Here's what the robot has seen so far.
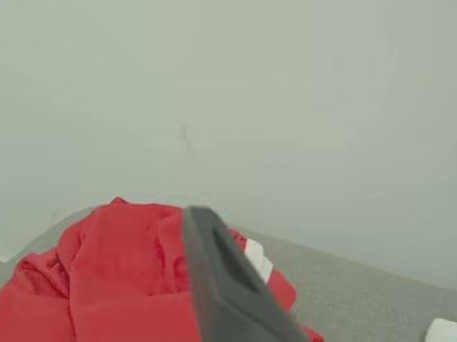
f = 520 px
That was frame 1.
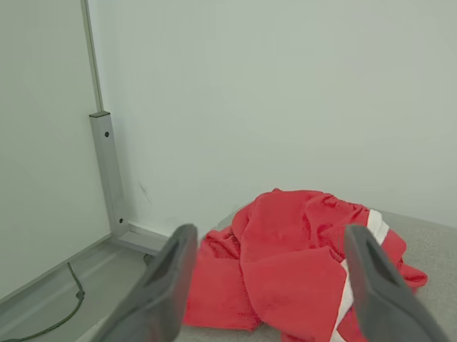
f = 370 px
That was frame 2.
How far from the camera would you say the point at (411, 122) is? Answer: around 554 millimetres
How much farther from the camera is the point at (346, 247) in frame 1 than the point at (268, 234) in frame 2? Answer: 304 millimetres
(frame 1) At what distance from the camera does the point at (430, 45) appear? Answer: around 585 millimetres
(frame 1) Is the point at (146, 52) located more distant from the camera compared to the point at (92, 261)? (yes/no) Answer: yes
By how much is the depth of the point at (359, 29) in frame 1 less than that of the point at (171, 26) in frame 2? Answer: 120 millimetres
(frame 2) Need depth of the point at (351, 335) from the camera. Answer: around 242 millimetres
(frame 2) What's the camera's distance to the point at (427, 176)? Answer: around 564 millimetres
